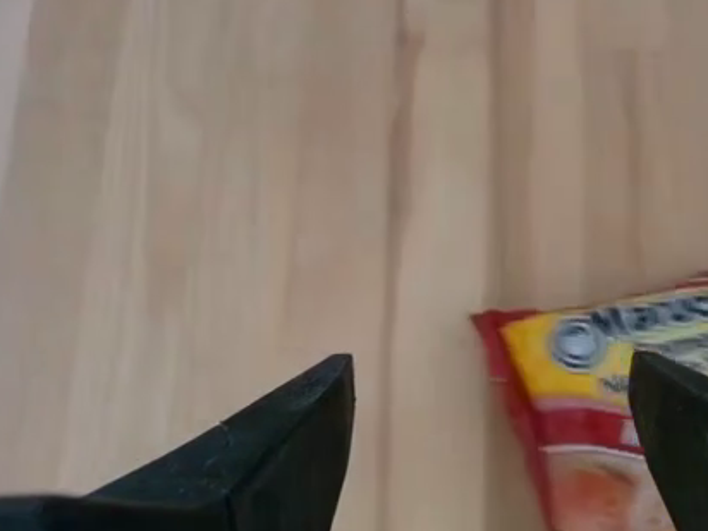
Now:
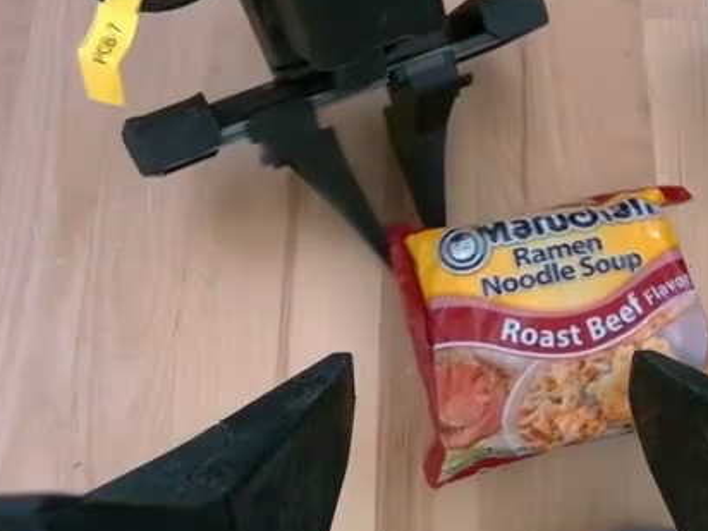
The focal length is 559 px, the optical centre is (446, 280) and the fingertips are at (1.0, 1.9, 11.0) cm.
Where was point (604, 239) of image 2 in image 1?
out of view
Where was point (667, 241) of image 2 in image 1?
out of view
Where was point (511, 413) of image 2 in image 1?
[639, 523]
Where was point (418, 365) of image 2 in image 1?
[526, 467]
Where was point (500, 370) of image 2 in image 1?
[626, 477]
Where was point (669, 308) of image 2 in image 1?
out of view
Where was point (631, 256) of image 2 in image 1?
out of view
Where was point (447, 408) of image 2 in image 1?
[566, 517]
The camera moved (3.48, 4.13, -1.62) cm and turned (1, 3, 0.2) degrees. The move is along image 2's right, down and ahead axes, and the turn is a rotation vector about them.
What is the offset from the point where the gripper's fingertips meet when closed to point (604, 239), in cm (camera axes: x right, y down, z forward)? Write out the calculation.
Match in image 1: out of view, so can't triangulate
Depth: about 23.8 cm
Right of the camera = (x - centre x) * depth / focal length = (604 - 446) * 23.8 / 559 = 6.7 cm
Down from the camera = (y - centre y) * depth / focal length = (239 - 280) * 23.8 / 559 = -1.7 cm
Offset = (right, down, depth) - fingertips = (6.7, -1.7, 23.8) - (1.0, 1.9, 11.0) = (5.7, -3.6, 12.8) cm
Is that point where the fingertips would close? no
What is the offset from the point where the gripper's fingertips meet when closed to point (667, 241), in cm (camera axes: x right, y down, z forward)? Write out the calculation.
Match in image 1: out of view, so can't triangulate
Depth: about 24.2 cm
Right of the camera = (x - centre x) * depth / focal length = (667 - 446) * 24.2 / 559 = 9.6 cm
Down from the camera = (y - centre y) * depth / focal length = (241 - 280) * 24.2 / 559 = -1.7 cm
Offset = (right, down, depth) - fingertips = (9.6, -1.7, 24.2) - (1.0, 1.9, 11.0) = (8.6, -3.6, 13.2) cm
Is that point where the fingertips would close? no
